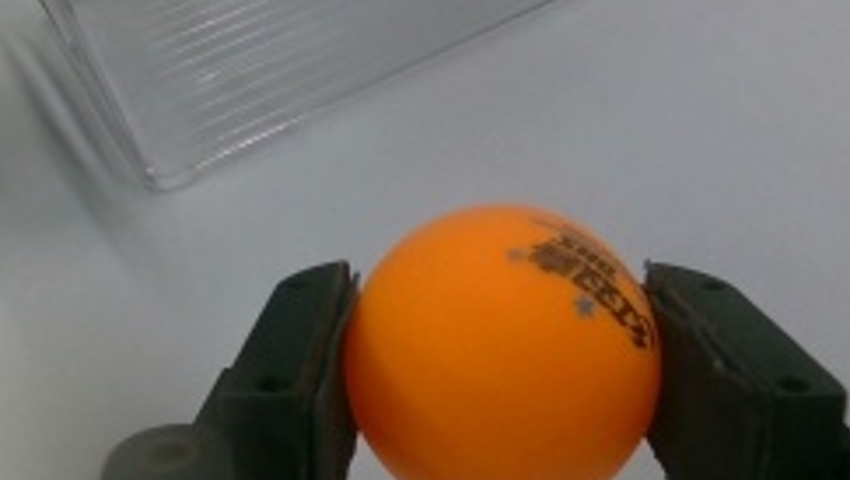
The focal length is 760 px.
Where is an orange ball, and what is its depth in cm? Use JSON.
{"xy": [498, 345], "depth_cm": 7.5}
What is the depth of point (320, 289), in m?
0.094
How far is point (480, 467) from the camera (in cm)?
7.9
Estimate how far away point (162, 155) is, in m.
0.266
